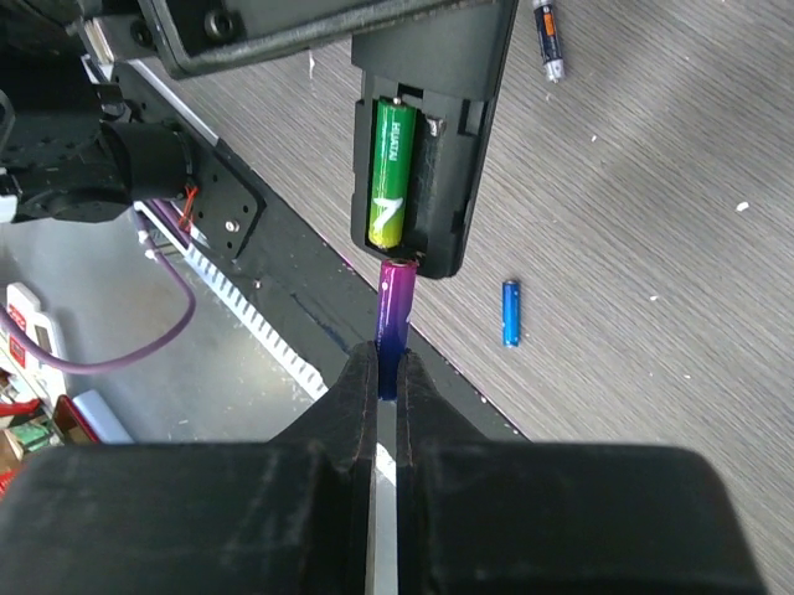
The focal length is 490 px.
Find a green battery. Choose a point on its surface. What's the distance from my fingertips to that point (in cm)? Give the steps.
Where the fingertips would meet: at (389, 355), depth ≈ 14.9 cm
Green battery: at (395, 124), depth ≈ 12.4 cm
Forward = object depth - fingertip depth = 12.4 - 14.9 = -2.5 cm
Right of the fingertips ≈ 0.2 cm
Down from the fingertips ≈ -6.2 cm
Total distance = √(forward² + right² + down²) = √((-2.5)² + 0.2² + (-6.2)²) = 6.7 cm
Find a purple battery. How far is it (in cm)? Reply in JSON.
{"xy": [398, 273], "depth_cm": 13.5}
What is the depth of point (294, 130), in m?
0.358
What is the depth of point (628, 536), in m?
0.031
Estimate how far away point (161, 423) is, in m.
0.570
